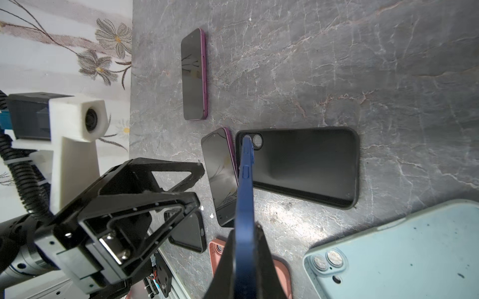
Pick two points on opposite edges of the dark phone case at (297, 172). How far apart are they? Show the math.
Actual size ≈ 7.4 cm
Endpoints: (297, 129), (297, 197)
Apparent size = 197 − 129 = 68 px
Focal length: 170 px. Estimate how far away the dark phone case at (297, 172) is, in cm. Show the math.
Depth = focal length × actual size / apparent size = 170 × 7.4 / 68 = 18.5 cm
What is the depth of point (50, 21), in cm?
45.1
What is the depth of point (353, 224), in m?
0.163
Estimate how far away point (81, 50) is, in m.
0.505
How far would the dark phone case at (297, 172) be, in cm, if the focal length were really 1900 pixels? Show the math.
Depth = focal length × actual size / apparent size = 1900 × 7.4 / 68 = 206.8 cm
